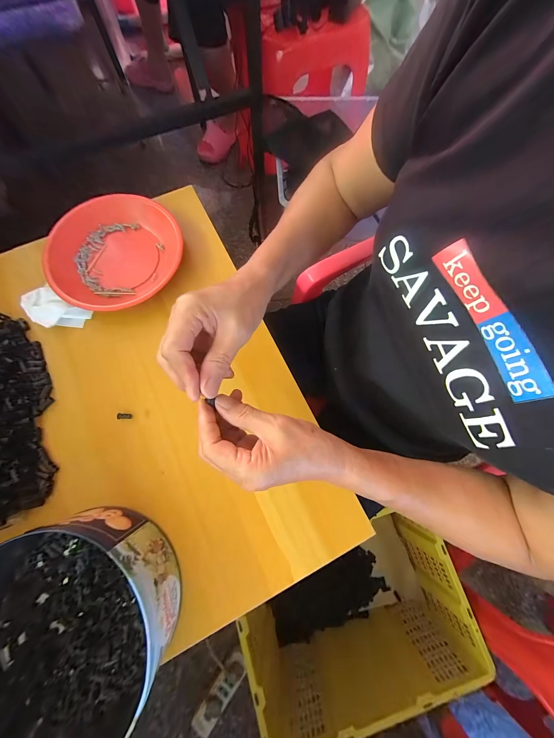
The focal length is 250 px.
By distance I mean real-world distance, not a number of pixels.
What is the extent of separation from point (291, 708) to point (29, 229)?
65.34 inches

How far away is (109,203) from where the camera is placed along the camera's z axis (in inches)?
15.47

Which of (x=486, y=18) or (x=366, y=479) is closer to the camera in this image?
(x=486, y=18)

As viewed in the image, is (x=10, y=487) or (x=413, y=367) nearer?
(x=413, y=367)

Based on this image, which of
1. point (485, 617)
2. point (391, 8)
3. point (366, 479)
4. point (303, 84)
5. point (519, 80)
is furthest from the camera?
point (391, 8)

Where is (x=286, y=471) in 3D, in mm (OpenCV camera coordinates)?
(8, 85, 208)

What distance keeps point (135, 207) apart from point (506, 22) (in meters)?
0.440

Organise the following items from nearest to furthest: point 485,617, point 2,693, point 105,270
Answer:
point 2,693 < point 105,270 < point 485,617

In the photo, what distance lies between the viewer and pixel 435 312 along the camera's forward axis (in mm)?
190

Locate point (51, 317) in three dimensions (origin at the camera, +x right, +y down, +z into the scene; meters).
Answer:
(-0.318, -0.073, 0.354)

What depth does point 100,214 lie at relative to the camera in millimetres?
394

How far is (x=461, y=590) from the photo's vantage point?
55.5 centimetres

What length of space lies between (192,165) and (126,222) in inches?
40.70

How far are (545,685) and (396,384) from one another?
2.059 ft

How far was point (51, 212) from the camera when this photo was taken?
1.010 meters

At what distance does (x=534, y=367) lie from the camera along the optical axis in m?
0.151

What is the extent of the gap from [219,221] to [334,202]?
93.2 cm

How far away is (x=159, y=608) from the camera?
236 millimetres

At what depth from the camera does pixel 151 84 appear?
1192mm

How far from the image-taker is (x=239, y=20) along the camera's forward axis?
2.791 feet

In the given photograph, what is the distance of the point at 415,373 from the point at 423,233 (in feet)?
0.393

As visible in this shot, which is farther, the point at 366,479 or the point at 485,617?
the point at 485,617

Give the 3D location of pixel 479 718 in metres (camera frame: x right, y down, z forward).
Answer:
(0.542, 0.933, 0.669)
